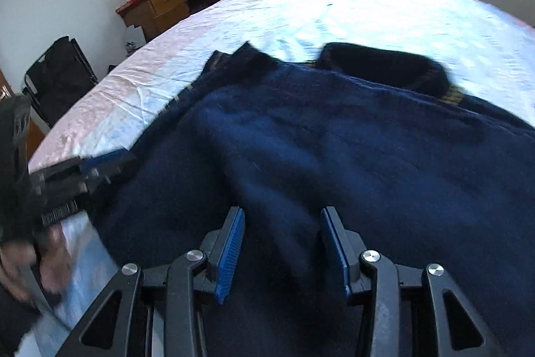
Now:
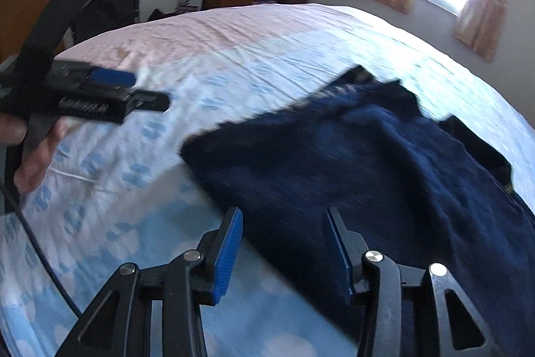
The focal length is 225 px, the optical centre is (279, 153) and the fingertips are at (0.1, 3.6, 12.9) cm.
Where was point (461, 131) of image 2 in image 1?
[347, 55]
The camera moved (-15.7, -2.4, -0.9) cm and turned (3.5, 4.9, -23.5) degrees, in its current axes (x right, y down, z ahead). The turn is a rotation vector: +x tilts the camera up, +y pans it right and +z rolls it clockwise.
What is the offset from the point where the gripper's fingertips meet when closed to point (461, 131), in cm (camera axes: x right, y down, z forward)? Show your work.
Match in image 1: (347, 55)
Lens distortion: too large to triangulate
Estimated depth ≈ 22.4 cm
Right of the camera ≈ 24.1 cm
Down from the camera ≈ -2.9 cm
Offset = (right, down, depth) − fingertips = (24.1, -2.9, 22.4) − (0.1, 3.6, 12.9) = (24.0, -6.5, 9.5) cm
Between the fingers? no
